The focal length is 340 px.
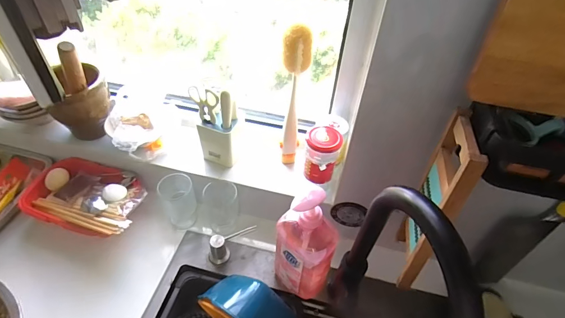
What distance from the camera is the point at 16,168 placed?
0.786m

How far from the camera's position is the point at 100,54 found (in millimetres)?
732

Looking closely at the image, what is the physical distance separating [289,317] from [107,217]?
1.262ft

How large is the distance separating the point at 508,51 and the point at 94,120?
0.721 metres

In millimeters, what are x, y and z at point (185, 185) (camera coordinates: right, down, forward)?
(-196, 53, 685)

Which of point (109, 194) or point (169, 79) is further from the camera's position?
point (169, 79)

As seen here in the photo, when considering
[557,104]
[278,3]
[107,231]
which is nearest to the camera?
[557,104]

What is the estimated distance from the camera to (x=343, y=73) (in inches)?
24.53

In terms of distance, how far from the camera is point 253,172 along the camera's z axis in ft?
2.390

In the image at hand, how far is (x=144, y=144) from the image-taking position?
0.706 meters

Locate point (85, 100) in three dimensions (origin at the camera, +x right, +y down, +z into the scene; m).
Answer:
(-0.394, -0.116, 0.682)

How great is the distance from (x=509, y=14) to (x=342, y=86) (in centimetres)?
34.2

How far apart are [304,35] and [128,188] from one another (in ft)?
1.560

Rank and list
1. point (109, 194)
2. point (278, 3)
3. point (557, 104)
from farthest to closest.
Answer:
1. point (278, 3)
2. point (109, 194)
3. point (557, 104)

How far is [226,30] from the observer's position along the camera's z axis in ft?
2.606

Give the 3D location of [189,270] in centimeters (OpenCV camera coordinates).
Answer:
(-18.5, 22.2, 67.7)

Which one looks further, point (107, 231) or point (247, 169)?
point (247, 169)

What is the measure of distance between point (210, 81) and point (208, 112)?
0.202 m

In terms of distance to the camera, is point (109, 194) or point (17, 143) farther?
point (17, 143)

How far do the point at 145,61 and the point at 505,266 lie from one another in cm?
87.1

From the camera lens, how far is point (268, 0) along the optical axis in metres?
0.759

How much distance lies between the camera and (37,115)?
76.6cm

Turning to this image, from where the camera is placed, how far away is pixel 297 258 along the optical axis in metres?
0.550
